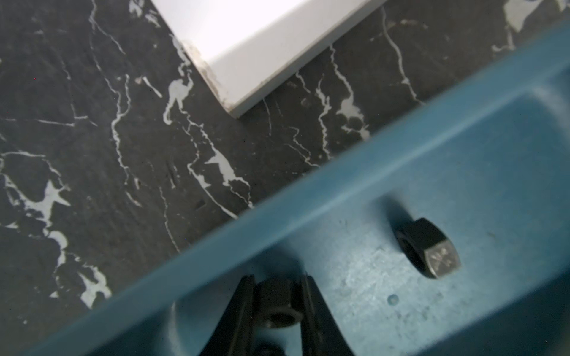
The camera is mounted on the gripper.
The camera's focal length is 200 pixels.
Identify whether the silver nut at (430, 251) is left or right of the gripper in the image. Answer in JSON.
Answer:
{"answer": "right"}
